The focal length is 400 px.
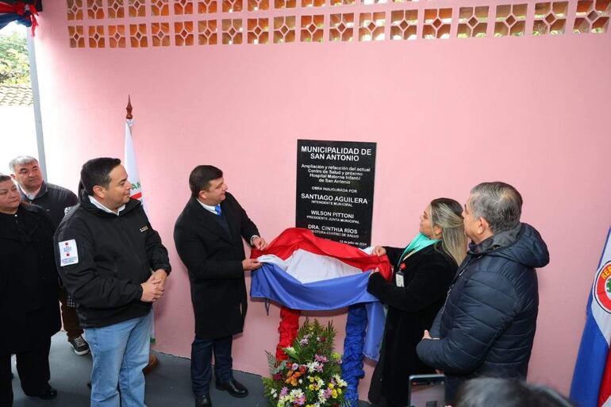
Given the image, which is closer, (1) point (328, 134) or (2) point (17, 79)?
(1) point (328, 134)

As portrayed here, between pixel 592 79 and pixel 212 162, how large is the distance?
99.8 inches

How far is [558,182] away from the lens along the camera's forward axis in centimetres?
238

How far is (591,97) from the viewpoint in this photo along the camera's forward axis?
225 cm

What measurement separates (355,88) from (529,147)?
113 cm

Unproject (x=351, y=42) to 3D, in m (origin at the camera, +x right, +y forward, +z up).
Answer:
(0.31, 2.65, 1.07)

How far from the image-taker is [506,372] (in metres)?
1.70

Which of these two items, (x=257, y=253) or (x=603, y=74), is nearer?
(x=603, y=74)

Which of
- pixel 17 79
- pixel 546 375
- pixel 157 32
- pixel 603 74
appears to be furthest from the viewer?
pixel 17 79

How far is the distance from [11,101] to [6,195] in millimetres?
2178

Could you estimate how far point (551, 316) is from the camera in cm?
255

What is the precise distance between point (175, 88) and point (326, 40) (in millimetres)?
1257

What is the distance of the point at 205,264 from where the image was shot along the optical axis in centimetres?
262

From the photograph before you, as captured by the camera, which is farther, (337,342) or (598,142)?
(337,342)

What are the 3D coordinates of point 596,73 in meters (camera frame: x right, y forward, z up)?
(1.61, 2.22, 0.72)

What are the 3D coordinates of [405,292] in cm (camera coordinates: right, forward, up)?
(54, 216, -48)

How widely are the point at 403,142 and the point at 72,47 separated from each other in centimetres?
288

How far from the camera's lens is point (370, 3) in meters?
2.60

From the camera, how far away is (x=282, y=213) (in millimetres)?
3047

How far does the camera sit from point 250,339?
3.31 metres

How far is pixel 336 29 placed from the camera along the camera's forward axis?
8.84 ft

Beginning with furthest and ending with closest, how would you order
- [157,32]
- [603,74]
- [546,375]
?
1. [157,32]
2. [546,375]
3. [603,74]

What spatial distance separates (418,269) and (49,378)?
114 inches
